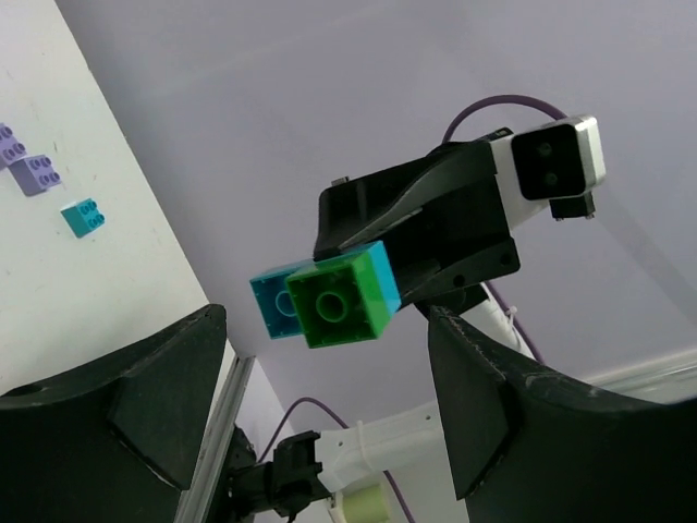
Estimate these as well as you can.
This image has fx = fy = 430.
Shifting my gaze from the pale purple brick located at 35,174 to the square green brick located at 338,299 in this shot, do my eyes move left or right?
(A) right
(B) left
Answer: A
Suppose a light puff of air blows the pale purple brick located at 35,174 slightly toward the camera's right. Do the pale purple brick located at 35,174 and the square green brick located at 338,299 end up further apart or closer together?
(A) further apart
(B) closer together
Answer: B
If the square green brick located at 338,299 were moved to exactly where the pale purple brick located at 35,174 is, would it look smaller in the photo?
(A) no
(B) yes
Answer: B
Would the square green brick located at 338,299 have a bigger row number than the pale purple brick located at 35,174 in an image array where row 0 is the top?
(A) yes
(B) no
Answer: A
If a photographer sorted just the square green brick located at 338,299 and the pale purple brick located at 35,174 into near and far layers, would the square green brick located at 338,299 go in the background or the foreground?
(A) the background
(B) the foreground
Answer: B
